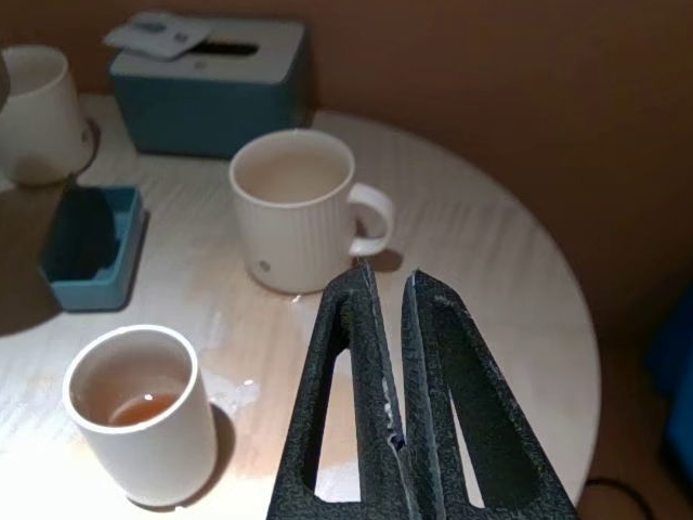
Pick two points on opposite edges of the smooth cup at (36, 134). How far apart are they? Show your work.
Actual span ≈ 13.0 cm
Edge pixels: (7, 48), (53, 182)
Span in pixels = √((53 − 7)² + (182 − 48)²) = 142 px
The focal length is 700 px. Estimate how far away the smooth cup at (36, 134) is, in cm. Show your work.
Depth = focal length × actual span / span in pixels = 700 × 13.0 / 142 = 64.1 cm
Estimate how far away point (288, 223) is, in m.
0.501
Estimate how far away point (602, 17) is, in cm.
62.6
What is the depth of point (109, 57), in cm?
72.6
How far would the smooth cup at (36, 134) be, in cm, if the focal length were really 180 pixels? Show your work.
Depth = focal length × actual span / span in pixels = 180 × 13.0 / 142 = 16.5 cm
